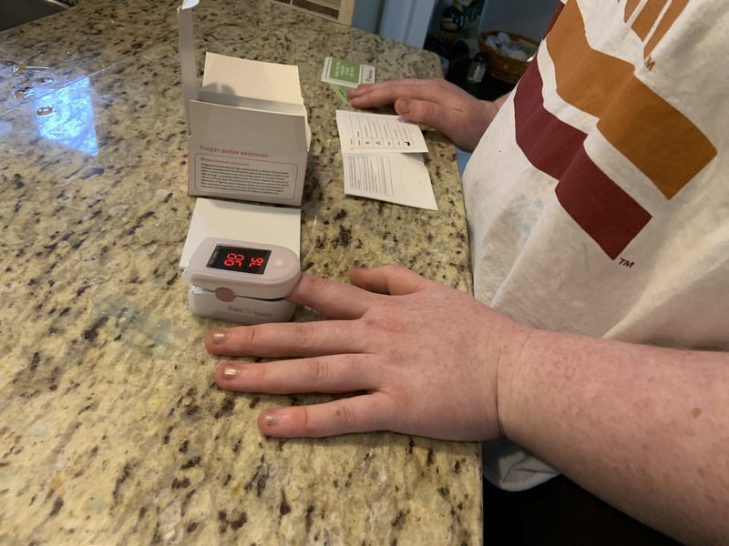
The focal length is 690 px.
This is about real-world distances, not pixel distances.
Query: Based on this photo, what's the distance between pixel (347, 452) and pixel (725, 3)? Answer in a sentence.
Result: I'd say 0.397 meters.
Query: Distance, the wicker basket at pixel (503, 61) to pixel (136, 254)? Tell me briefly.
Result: 1.300 meters
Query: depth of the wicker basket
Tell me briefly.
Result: Around 1.660 meters.
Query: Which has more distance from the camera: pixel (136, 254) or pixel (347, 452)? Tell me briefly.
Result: Looks like pixel (136, 254).
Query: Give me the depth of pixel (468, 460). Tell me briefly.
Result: Maybe 0.494 meters.
